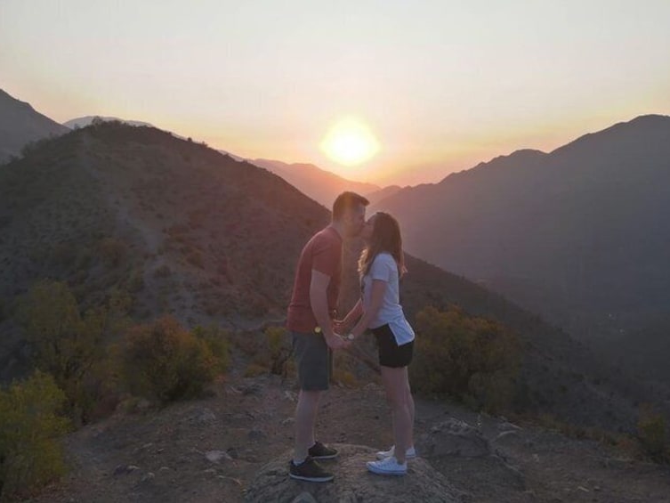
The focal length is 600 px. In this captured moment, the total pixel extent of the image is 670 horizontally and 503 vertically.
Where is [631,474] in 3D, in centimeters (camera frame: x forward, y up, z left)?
(742, -274, -365)

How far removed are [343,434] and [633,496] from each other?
349 centimetres

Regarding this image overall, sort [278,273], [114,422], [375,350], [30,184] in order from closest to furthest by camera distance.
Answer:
1. [114,422]
2. [375,350]
3. [278,273]
4. [30,184]

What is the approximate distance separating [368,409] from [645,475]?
3.70 m

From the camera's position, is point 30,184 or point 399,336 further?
point 30,184

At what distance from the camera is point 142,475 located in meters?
6.57

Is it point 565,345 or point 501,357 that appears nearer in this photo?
point 501,357

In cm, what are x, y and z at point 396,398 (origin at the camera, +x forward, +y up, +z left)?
(472, -115, -48)

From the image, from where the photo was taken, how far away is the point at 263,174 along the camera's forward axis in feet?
158

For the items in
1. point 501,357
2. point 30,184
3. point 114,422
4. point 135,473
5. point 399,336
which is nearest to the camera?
point 399,336

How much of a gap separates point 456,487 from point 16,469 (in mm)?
4374

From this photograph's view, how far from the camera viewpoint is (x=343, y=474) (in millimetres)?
4996

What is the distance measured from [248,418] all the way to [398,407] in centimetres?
429

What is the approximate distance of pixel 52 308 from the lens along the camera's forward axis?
12.7 m

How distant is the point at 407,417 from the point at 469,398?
5.89 metres

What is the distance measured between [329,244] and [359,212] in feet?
1.32

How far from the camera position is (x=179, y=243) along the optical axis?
27.9 metres

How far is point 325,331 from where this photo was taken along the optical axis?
437 cm

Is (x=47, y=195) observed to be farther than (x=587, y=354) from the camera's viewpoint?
No

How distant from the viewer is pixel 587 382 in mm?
32019

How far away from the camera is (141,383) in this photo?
916 centimetres

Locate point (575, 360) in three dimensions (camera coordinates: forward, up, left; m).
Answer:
(38.71, -6.99, -15.46)

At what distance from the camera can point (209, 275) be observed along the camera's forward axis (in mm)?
24809
